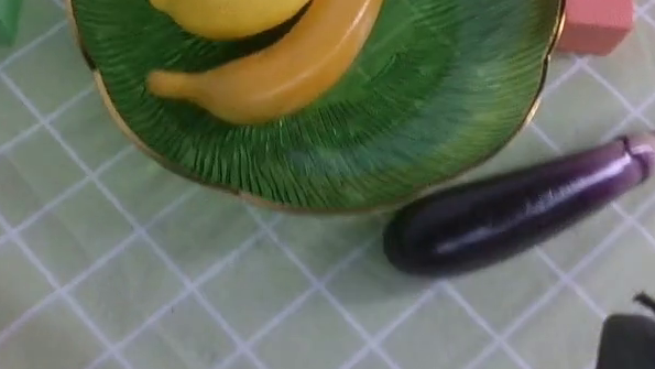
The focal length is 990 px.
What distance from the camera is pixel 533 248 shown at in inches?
20.87

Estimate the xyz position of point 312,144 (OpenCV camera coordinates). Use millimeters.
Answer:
(-8, -21, 523)

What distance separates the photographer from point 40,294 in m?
0.491

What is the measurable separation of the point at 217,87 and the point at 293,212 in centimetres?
7.1

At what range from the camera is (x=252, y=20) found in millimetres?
473

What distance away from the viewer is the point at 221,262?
507mm

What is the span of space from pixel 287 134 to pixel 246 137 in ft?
0.078

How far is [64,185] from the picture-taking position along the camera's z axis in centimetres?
50.9

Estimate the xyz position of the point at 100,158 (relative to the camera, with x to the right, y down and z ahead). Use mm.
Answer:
(-119, -14, 515)

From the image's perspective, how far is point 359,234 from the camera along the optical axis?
52.0 cm

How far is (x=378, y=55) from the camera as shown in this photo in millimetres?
543

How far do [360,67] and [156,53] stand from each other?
0.111 meters

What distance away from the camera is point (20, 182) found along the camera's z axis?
1.664ft

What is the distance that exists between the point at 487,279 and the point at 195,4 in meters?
0.205

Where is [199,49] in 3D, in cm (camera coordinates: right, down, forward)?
(-6.7, -7.1, 51.8)

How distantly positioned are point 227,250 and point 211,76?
9.0 centimetres

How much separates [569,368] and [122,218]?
23.8cm

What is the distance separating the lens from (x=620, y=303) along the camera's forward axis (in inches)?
20.70
